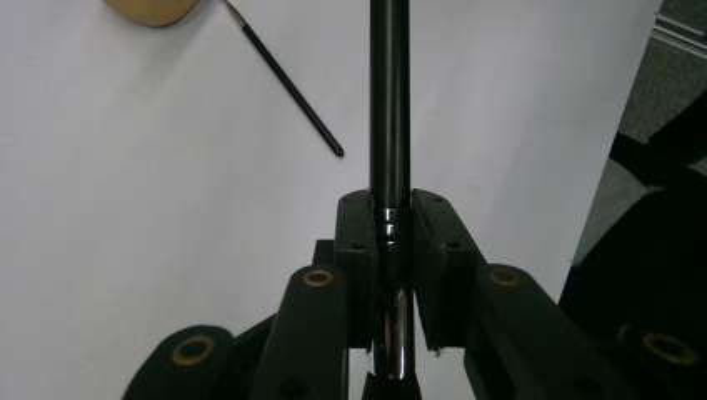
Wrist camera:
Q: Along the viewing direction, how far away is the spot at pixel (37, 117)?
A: Roughly 227 mm.
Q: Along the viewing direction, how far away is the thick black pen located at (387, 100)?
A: Roughly 87 mm.
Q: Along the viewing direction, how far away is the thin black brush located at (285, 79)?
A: Roughly 235 mm.
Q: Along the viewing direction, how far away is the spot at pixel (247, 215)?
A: Roughly 215 mm.
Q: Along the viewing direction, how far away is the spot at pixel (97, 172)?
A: Roughly 219 mm.
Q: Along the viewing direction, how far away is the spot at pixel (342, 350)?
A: Roughly 53 mm.
